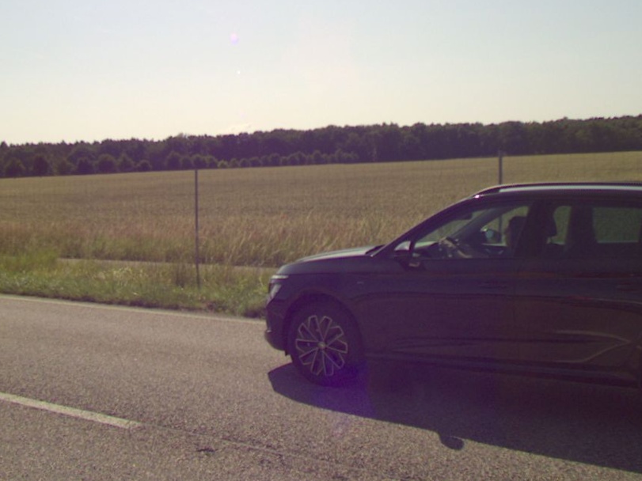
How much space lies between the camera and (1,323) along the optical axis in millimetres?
10689

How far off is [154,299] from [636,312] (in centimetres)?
845

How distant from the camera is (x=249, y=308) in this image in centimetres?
1095

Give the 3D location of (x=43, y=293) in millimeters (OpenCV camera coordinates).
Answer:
(-4476, 817, 12372)

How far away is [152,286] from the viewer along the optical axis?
1285cm

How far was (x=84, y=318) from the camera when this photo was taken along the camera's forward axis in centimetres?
1083

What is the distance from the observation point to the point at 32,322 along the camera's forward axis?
10.8 m

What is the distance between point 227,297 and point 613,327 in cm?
752

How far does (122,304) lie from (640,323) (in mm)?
7736

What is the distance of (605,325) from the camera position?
523 cm

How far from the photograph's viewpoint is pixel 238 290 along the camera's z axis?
12.3 m

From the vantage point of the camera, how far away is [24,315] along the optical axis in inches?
444

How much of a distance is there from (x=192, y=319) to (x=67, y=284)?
16.9ft

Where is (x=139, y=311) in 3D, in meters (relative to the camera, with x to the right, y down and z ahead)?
(-2.52, 0.95, 10.78)

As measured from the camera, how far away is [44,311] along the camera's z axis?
38.1 ft

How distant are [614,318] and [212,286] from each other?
8377 millimetres

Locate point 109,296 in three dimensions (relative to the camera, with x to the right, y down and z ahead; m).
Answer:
(-3.15, 0.80, 11.53)
